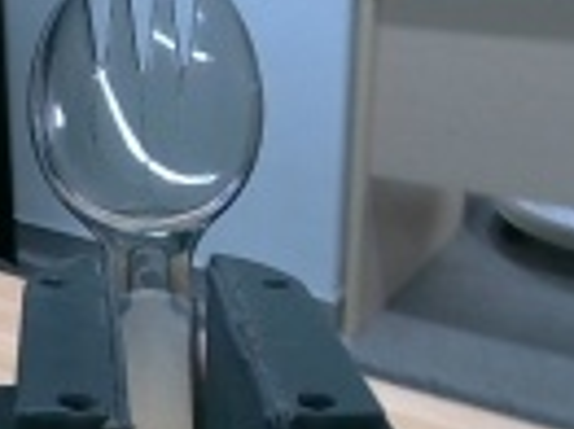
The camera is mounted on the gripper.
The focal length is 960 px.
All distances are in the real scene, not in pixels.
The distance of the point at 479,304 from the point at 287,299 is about 187 cm.
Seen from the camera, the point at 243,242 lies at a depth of 186 cm.
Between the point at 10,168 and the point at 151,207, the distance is 173 cm.
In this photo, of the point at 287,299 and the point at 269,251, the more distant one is the point at 269,251.
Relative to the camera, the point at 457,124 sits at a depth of 160 cm.
